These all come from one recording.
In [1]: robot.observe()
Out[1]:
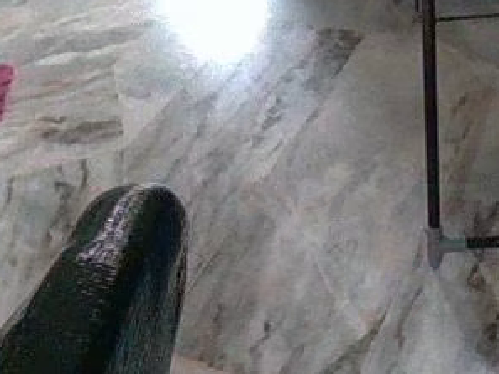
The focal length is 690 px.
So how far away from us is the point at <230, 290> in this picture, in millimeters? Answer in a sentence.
Its depth is about 1008 mm.

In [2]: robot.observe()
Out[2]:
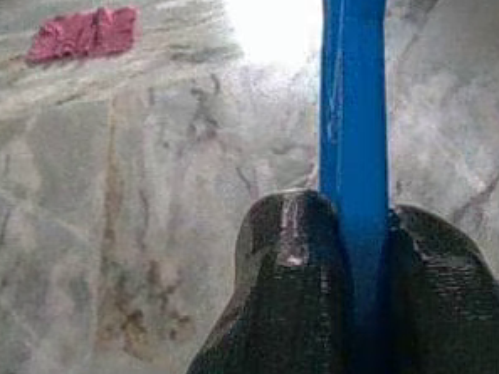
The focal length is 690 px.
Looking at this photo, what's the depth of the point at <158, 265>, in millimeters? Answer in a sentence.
Its depth is about 1059 mm.

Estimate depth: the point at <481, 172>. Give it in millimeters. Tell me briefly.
Looks like 1095 mm.

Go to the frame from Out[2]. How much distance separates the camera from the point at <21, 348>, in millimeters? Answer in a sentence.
I'd say 984 mm.

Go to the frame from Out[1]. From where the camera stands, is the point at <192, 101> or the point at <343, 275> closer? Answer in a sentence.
The point at <343, 275> is closer.

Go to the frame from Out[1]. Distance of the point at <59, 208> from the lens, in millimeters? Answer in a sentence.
It's 1195 mm away.

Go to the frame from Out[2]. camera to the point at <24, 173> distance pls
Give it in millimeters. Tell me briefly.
Approximately 1293 mm.

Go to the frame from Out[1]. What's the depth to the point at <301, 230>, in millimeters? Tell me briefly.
1067 mm.

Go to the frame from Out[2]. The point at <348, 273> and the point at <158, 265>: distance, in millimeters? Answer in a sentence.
My estimate is 997 mm.

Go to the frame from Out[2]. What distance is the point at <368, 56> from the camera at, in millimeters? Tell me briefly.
Looks like 90 mm.

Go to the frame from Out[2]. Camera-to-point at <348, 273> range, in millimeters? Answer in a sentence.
The depth is 78 mm.

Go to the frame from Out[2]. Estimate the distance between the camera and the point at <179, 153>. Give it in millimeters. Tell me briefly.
About 1264 mm from the camera.

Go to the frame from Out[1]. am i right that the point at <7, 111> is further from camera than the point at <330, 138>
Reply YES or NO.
YES

